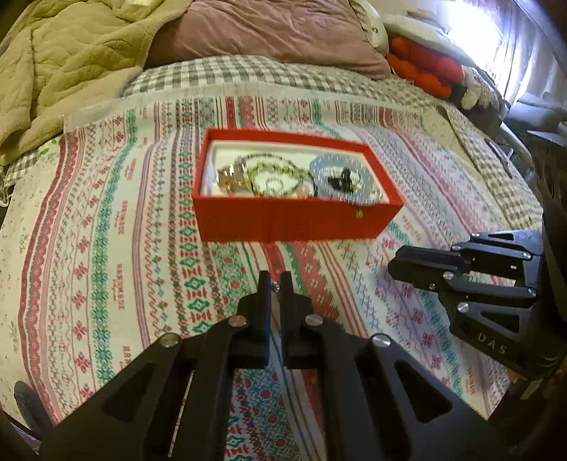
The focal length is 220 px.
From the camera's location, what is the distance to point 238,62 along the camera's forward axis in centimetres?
35.8

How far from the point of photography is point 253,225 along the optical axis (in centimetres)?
16.7

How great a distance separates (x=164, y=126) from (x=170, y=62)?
0.997 feet

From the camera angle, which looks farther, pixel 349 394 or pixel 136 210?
pixel 136 210

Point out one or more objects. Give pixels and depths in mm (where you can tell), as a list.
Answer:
- green beaded bracelet (280, 169)
- mauve pillow (268, 30)
- pale blue beaded bracelet (340, 169)
- grey checked sheet (225, 75): 309 mm
- small metallic earring (274, 285)
- open red jewelry box (293, 219): 168 mm

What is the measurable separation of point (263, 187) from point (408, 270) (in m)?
0.13

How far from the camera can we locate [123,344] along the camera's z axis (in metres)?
0.12

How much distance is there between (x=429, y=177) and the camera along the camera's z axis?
30.4cm

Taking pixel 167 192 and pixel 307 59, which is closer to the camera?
pixel 167 192

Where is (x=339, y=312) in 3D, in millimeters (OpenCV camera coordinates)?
(46, 67, 166)

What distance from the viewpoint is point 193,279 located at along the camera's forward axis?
15.5cm

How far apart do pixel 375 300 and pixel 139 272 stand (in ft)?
0.67

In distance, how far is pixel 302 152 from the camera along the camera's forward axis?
213 mm

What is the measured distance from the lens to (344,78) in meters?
0.42

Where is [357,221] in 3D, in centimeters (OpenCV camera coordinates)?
(6.4, -0.7, 18.4)

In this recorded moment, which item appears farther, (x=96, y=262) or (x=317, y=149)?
(x=317, y=149)

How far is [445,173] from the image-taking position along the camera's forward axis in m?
0.33

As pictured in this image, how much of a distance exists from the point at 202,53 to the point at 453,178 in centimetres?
63.2
